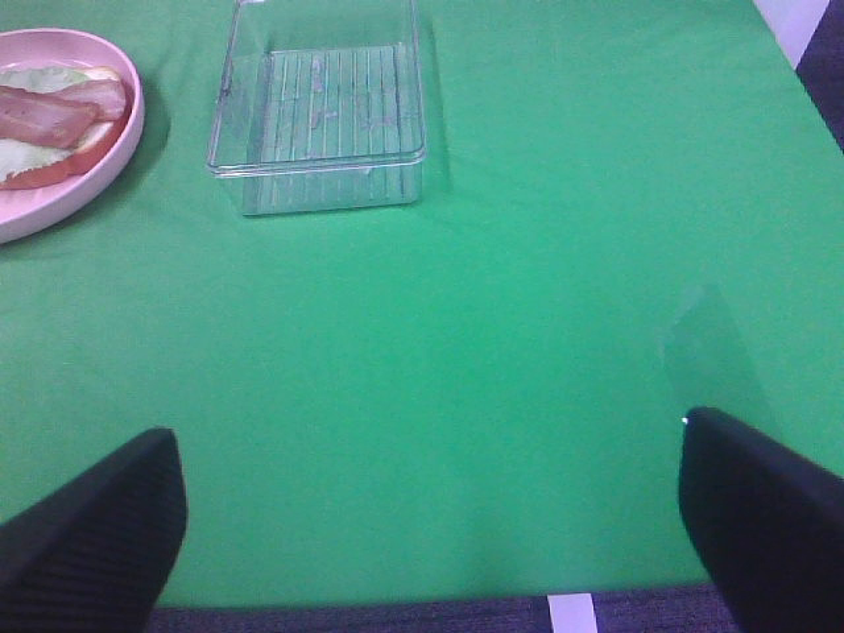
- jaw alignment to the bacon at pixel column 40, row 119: Left 10 inches, up 1 inch
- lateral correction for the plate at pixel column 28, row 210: Left
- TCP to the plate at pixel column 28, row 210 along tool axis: 12 inches
